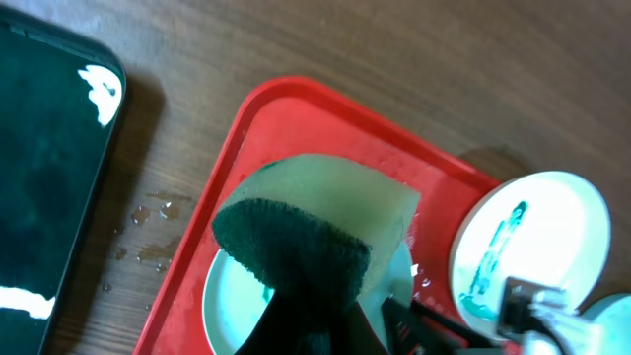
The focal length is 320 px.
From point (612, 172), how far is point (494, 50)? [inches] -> My estimate is 8.8 inches.
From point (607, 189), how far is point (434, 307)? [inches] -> My estimate is 10.4 inches.
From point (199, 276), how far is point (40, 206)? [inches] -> My estimate is 4.9 inches.
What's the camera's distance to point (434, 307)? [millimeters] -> Estimated at 332 millimeters.
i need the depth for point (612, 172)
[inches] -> Somewhere near 15.0 inches.
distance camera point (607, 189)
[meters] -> 0.383 meters from the camera.
